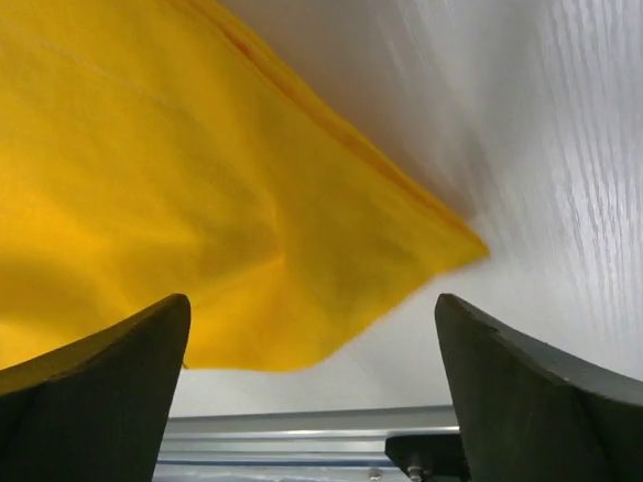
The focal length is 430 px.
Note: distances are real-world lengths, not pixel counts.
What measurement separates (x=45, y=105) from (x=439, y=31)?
11.5 centimetres

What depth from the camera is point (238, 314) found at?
7.91 inches

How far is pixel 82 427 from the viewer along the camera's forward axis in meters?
0.080

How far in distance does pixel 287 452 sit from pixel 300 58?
0.328 meters

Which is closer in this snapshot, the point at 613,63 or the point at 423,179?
the point at 613,63

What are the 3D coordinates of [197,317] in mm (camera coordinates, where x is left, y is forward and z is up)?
(60, 207, -37)

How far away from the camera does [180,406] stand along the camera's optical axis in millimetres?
312

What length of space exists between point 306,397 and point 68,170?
187 millimetres

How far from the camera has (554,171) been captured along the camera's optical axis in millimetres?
121

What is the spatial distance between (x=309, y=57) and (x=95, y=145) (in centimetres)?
7.8

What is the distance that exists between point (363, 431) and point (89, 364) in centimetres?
24.2

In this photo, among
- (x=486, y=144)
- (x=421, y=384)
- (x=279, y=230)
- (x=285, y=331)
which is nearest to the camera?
(x=486, y=144)

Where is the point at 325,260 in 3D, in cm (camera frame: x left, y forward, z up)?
(-0.1, 16.2, -0.7)

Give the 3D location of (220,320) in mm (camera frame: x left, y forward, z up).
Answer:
(48, 208, -38)

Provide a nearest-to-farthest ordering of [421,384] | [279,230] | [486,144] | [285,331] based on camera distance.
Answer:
1. [486,144]
2. [279,230]
3. [285,331]
4. [421,384]

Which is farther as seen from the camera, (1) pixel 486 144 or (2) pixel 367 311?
(2) pixel 367 311

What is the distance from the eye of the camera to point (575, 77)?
10.1 cm

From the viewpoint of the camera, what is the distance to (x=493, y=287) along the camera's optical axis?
162 mm

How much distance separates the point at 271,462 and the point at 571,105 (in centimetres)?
37.0

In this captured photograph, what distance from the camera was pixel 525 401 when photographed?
0.278ft

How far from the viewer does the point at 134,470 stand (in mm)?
103

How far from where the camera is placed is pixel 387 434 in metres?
0.285

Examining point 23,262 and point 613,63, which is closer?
point 613,63
